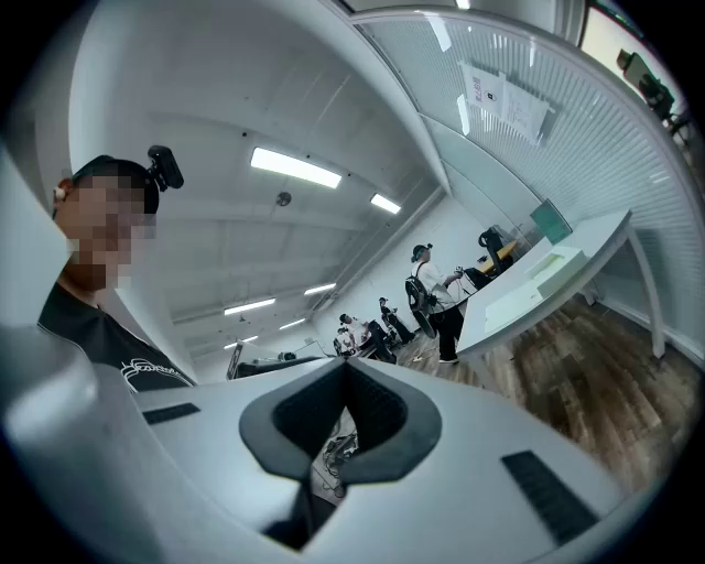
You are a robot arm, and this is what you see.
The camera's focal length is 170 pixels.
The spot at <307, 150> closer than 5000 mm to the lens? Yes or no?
yes
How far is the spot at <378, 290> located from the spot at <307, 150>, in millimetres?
4739
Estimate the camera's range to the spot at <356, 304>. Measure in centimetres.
650.2
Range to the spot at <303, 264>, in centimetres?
499.5
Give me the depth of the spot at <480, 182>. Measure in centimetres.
163.3
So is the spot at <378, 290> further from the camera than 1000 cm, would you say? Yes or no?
no
